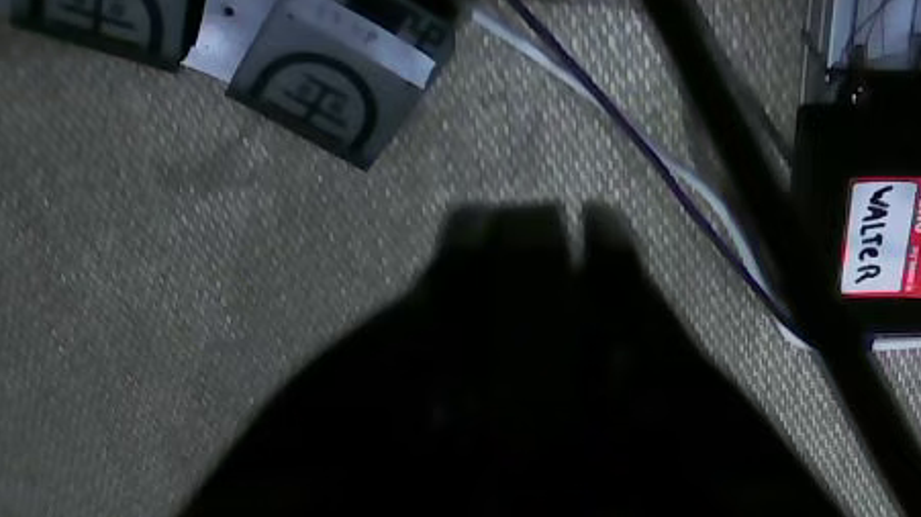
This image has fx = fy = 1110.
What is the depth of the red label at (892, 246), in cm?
60.9
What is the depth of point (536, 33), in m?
0.592
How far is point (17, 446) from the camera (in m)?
0.752
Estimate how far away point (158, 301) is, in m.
0.684
